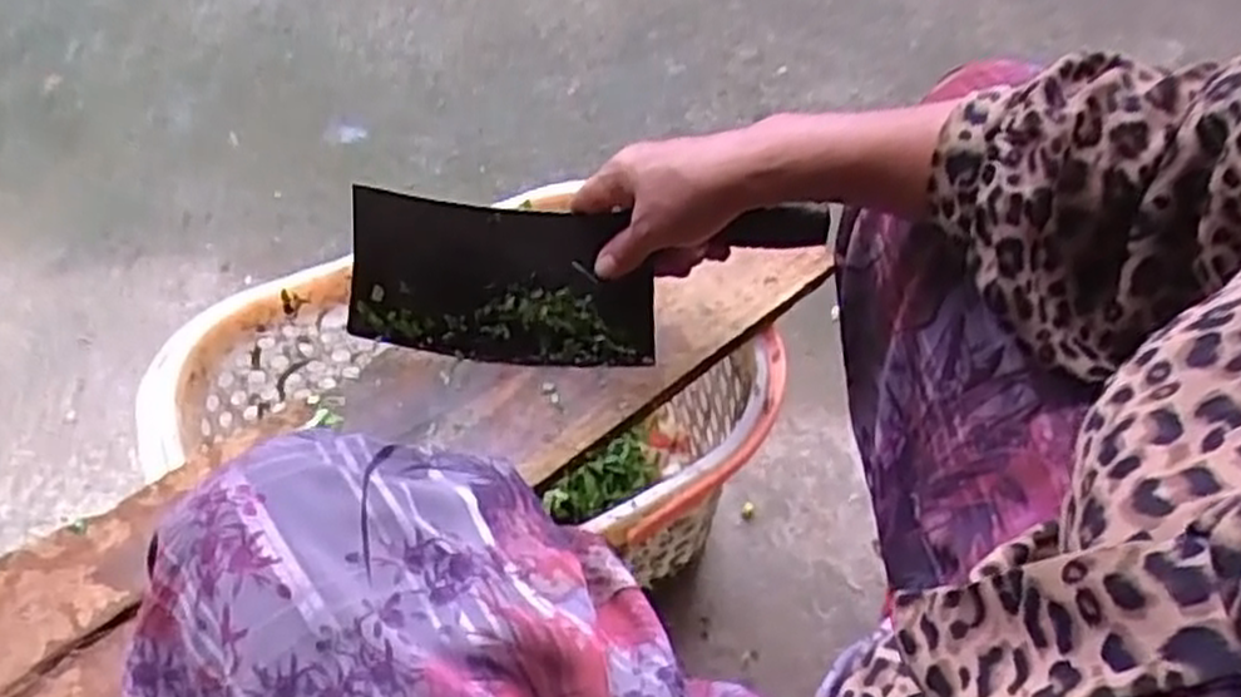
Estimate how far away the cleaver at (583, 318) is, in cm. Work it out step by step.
Opposite edges: (352, 222), (827, 243)
Real size ≈ 30.1 cm
Apparent size = sqrt((827 - 352)^2 + (243 - 222)^2) = 475 px
Focal length ≈ 1000 px
Distance from the camera = focal length * real size / apparent size = 1000 * 30.1 / 475 = 63.4 cm
